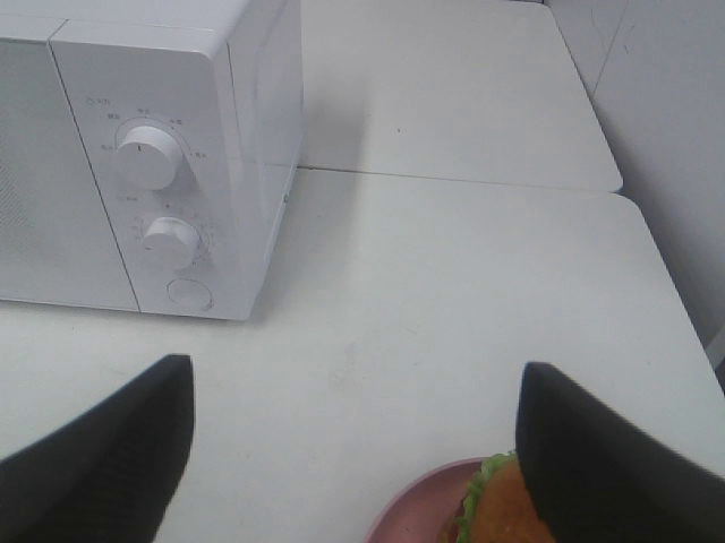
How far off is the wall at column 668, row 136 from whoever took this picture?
24 in
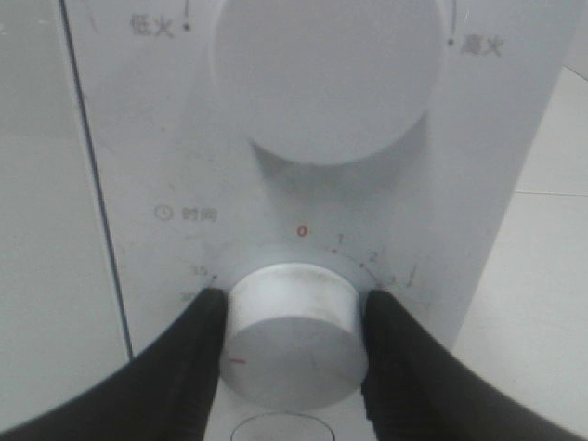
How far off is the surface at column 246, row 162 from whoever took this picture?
4 in
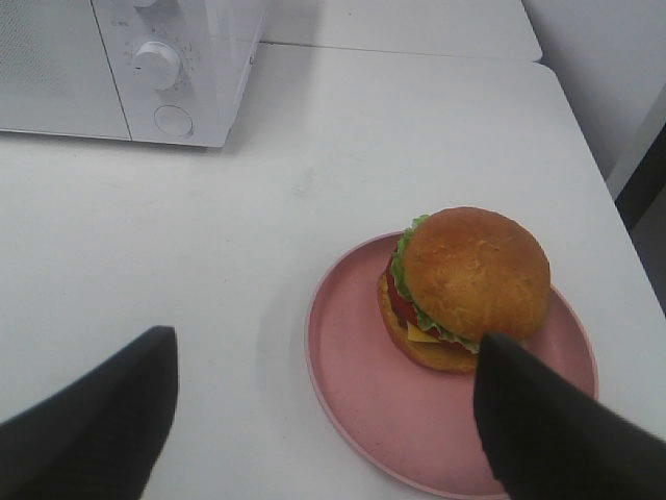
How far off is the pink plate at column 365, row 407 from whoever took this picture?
14 in
